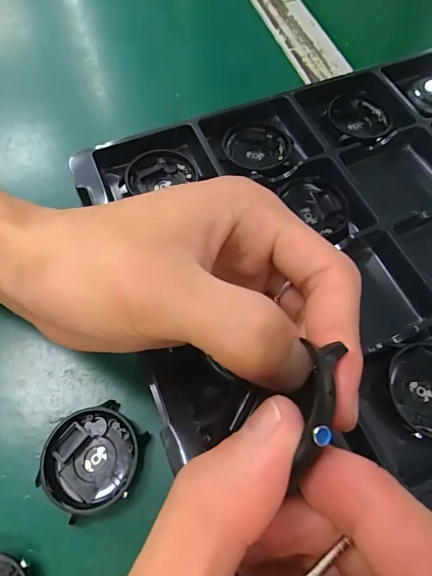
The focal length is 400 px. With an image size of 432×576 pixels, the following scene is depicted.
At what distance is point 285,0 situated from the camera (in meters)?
0.359

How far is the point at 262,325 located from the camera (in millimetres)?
94

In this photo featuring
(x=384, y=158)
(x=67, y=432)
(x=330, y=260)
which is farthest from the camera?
(x=384, y=158)

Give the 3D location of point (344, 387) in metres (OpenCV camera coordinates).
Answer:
(0.034, 0.026, 0.103)

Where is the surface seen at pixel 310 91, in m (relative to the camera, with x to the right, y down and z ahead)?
(0.066, -0.137, 0.275)

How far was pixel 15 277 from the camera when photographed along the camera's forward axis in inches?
5.24

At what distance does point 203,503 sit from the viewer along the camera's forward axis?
0.275ft

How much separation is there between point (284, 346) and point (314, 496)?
36 millimetres

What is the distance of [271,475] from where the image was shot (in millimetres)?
85

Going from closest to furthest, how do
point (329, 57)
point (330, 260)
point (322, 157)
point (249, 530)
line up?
point (249, 530) < point (330, 260) < point (322, 157) < point (329, 57)

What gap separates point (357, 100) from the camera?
286 mm

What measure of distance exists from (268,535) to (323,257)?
0.258 feet

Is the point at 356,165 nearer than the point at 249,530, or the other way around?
the point at 249,530

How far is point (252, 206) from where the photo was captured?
13.2 centimetres

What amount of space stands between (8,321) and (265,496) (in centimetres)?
20.3

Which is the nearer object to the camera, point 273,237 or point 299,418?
point 299,418

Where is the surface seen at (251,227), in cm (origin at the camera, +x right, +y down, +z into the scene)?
(1.2, -2.0, 13.2)

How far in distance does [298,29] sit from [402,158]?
6.28 inches

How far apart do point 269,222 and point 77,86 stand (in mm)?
1578

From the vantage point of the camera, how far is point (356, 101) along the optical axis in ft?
0.941

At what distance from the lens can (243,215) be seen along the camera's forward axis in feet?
0.433

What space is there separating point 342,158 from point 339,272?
161 millimetres

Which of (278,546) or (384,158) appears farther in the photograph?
(384,158)
